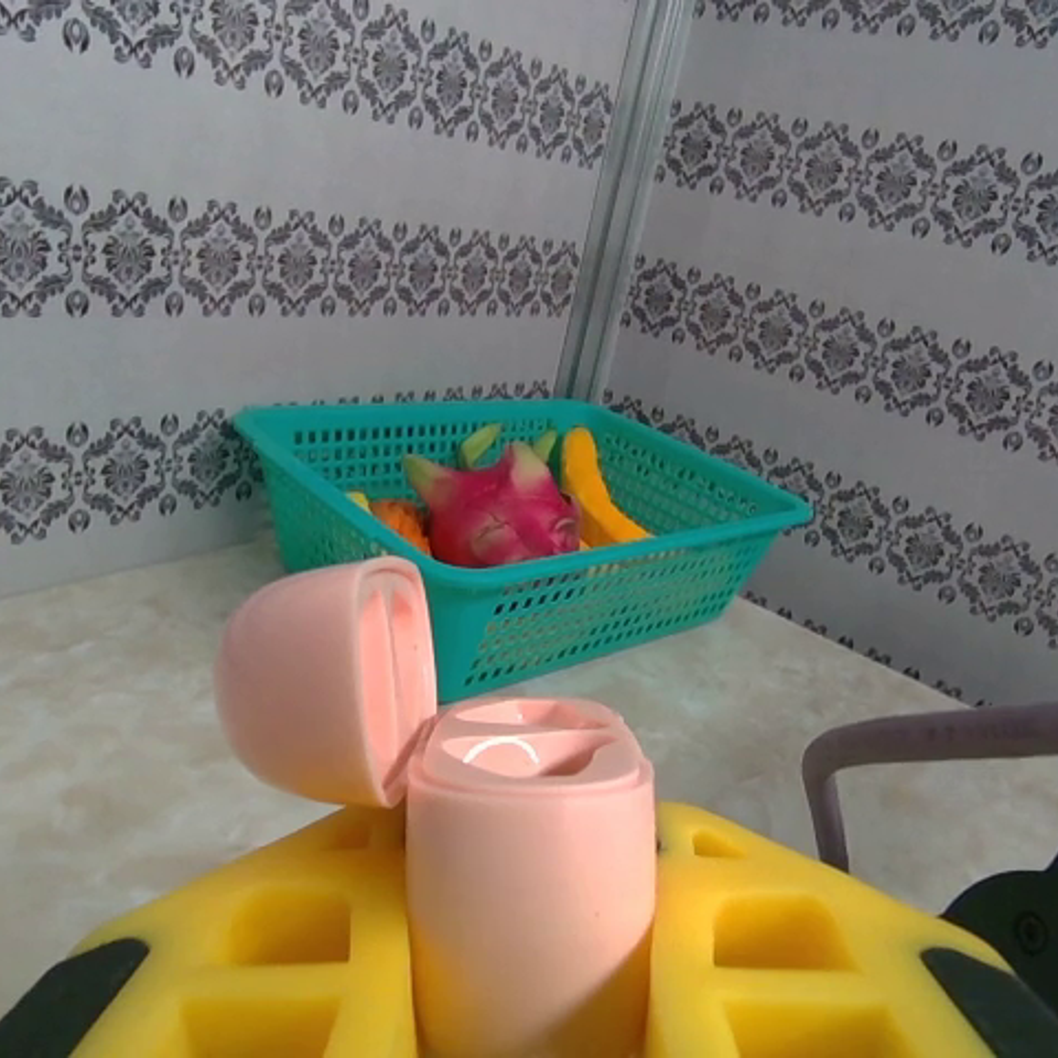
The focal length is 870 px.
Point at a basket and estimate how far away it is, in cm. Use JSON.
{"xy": [527, 618], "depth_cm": 49.2}
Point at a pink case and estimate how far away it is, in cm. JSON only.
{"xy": [532, 810], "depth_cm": 6.3}
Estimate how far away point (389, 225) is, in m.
0.63
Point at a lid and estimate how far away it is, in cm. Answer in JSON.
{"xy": [327, 671], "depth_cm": 7.4}
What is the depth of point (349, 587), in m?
0.08
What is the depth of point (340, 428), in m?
0.63
